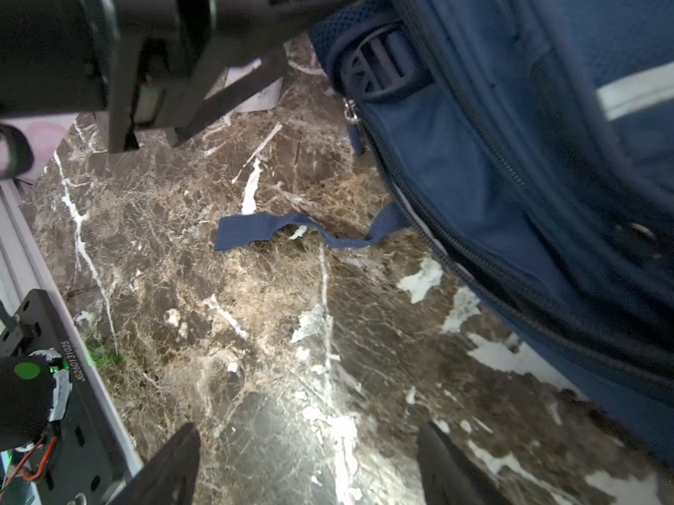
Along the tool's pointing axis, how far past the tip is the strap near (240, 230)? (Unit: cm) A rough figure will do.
13 centimeters
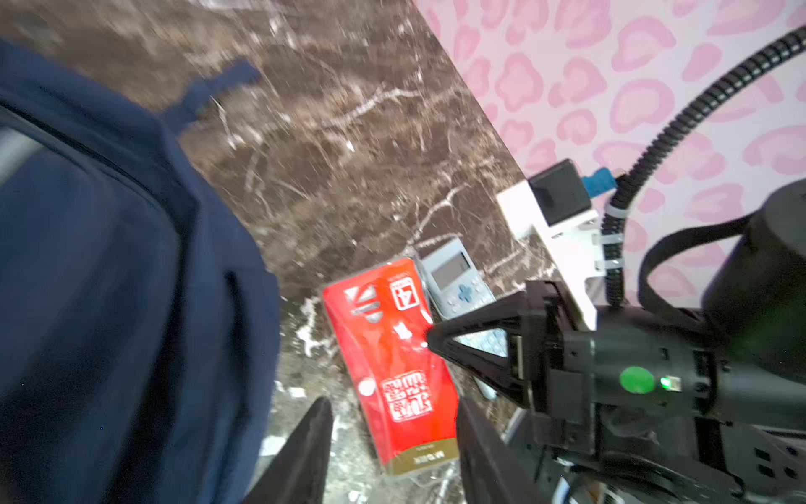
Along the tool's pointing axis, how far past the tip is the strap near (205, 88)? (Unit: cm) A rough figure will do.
27 centimeters
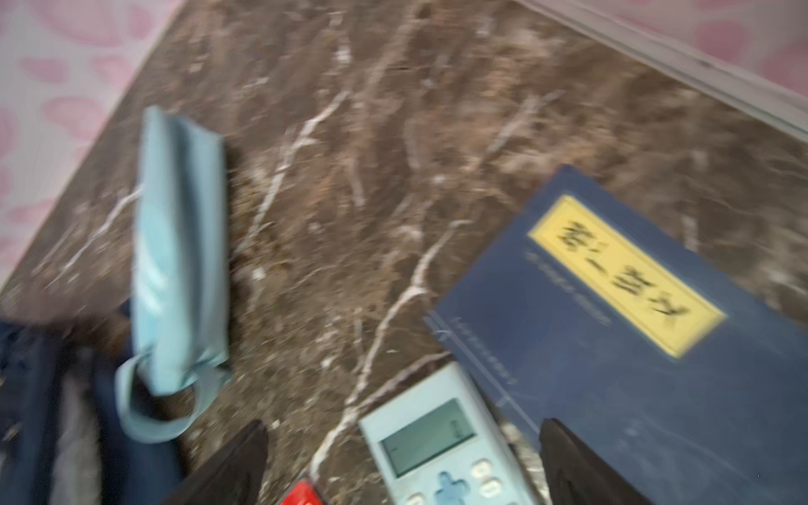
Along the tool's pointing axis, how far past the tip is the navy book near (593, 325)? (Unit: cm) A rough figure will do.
6 centimeters
